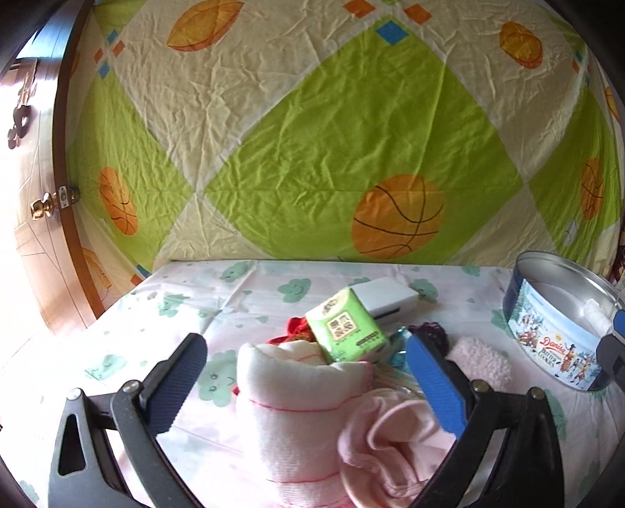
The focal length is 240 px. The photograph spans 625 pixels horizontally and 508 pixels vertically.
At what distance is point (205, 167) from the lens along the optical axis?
0.330 metres

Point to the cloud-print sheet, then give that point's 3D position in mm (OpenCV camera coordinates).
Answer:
[195, 305], at (-155, 54, 311)

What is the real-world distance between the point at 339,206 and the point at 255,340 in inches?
8.46

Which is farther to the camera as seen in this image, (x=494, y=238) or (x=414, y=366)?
(x=494, y=238)

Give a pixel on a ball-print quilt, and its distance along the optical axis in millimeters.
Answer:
(313, 137), 291 millimeters

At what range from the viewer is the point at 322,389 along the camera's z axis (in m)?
0.117

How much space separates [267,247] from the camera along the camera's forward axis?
397mm

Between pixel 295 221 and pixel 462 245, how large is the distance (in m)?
0.297

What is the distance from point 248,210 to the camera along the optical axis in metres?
0.356

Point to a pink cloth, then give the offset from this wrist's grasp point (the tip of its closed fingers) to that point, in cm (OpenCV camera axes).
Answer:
(387, 442), offset (4.8, 6.8, -2.3)

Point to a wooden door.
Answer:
(43, 203)

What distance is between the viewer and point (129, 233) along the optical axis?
438 mm

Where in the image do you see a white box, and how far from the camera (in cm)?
(385,297), 26.5 cm

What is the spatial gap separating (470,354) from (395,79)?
34.1cm

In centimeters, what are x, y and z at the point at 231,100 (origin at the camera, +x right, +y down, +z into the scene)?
(-10.9, -24.4, 27.5)

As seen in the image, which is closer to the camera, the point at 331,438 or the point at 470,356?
the point at 331,438

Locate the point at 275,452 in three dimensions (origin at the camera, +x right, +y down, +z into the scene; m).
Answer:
(-0.016, 0.097, 0.097)

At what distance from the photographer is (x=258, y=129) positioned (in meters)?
0.294

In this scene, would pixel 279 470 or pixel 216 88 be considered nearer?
pixel 279 470

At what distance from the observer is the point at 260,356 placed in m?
0.120

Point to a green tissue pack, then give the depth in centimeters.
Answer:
(346, 328), 18.8 centimeters

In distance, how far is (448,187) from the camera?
0.295 metres

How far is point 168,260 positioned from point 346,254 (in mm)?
367
